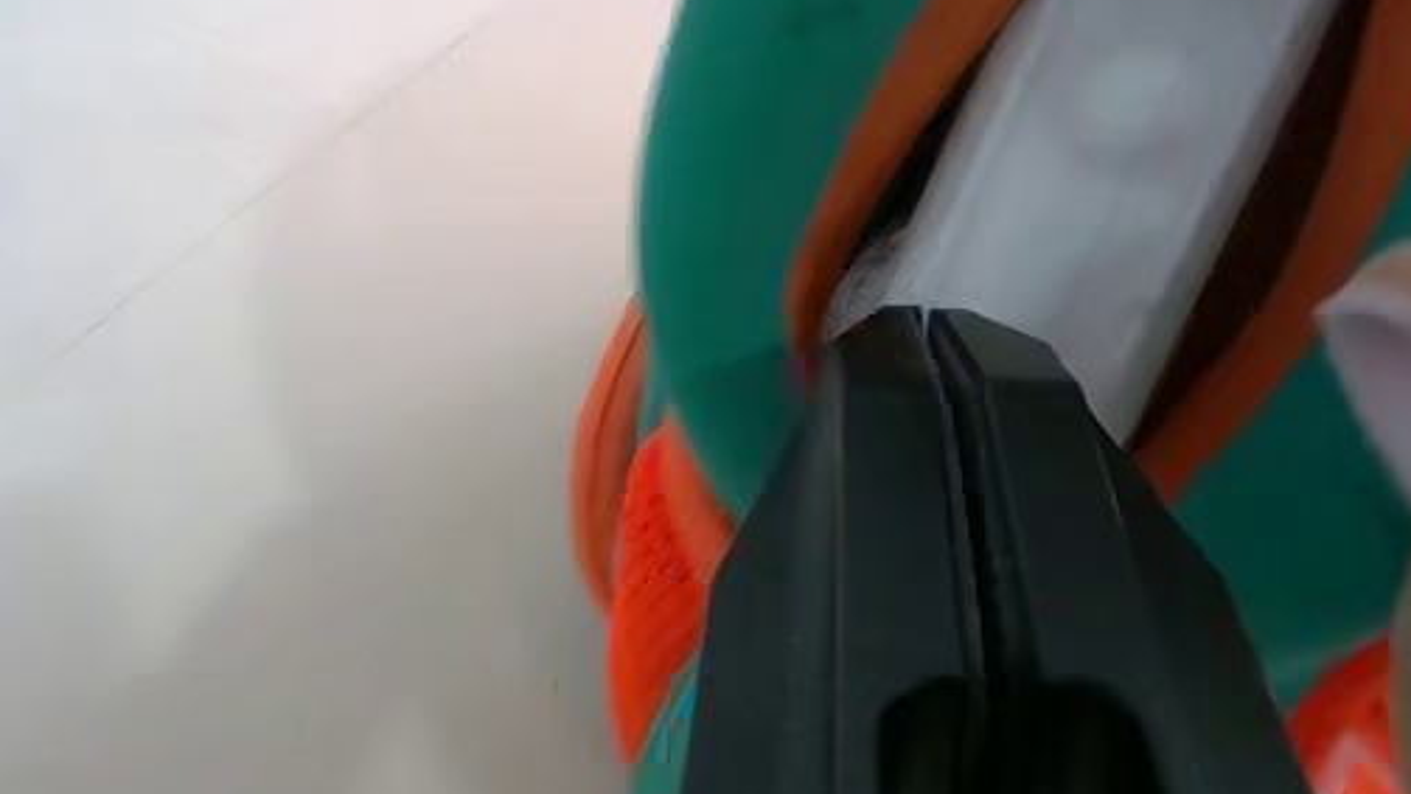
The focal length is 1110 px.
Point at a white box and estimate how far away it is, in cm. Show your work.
Location: (1159, 158)
Edges: (1023, 9), (1278, 132)
Size in pixels = √((1278 − 1023)² + (132 − 9)²) = 283 px
Real size ≈ 2.6 cm
Depth = focal length × real size ÷ size in pixels = 1110 × 2.6 ÷ 283 = 10.2 cm
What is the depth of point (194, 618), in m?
0.19
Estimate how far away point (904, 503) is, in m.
0.07
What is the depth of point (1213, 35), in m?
0.10
